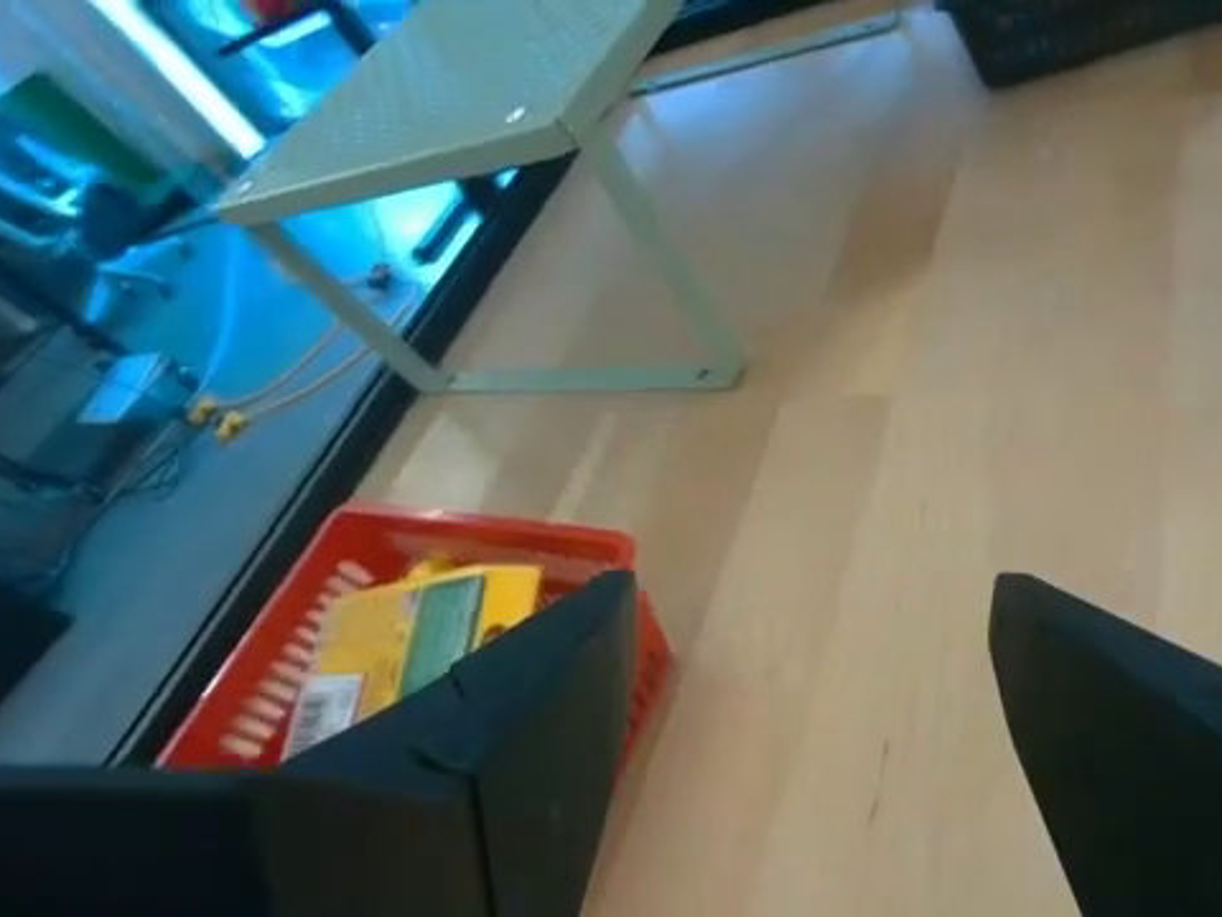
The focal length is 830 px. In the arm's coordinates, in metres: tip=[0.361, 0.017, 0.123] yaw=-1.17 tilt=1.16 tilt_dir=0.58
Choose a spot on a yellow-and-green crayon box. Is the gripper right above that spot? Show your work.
Yellow-and-green crayon box: pixel (423, 625)
Going straight down, the gripper lands at: (995, 901)
Error right in the picture ~ -0.148 m
Error up in the picture ~ 0.080 m
Picture right, in the arm's axes = (cos(yaw), sin(yaw)) = (cos(-1.17), sin(-1.17)) = (0.390, -0.921)
Picture up, in the arm's axes = (-sin(yaw), cos(yaw)) = (0.921, 0.390)
Move = error right * picture right + error up * picture up = -0.148 * (0.390, -0.921) + 0.080 * (0.921, 0.390) = (0.016, 0.168) m
Target = tip + move = (0.361, 0.017) + (0.016, 0.168) = (0.377, 0.185) m
Distance to move = sqrt(0.016**2 + 0.168**2) = 0.169 m
Lined up (within 0.02 m)? 0.169 >= 0.02, so no
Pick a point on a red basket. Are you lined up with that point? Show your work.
Red basket: pixel (296, 668)
Going straight down, the gripper lands at: (995, 901)
Error right in the picture ~ -0.223 m
Error up in the picture ~ 0.092 m
Picture right, in the arm's axes = (cos(yaw), sin(yaw)) = (cos(-1.17), sin(-1.17)) = (0.390, -0.921)
Picture up, in the arm's axes = (-sin(yaw), cos(yaw)) = (0.921, 0.390)
Move = error right * picture right + error up * picture up = -0.223 * (0.390, -0.921) + 0.092 * (0.921, 0.390) = (-0.002, 0.241) m
Target = tip + move = (0.361, 0.017) + (-0.002, 0.241) = (0.359, 0.258) m
Distance to move = sqrt((-0.002)**2 + 0.241**2) = 0.241 m
Lined up (within 0.02 m)? 0.241 >= 0.02, so no
